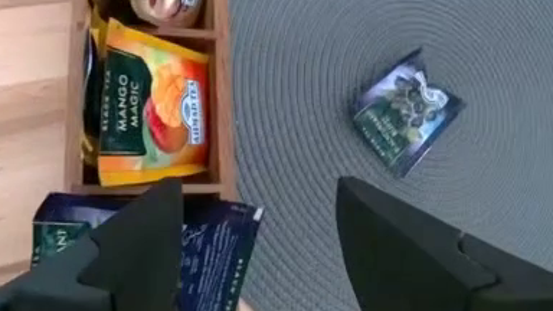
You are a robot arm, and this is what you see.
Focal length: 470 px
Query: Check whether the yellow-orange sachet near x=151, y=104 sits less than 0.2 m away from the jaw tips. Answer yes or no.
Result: Yes
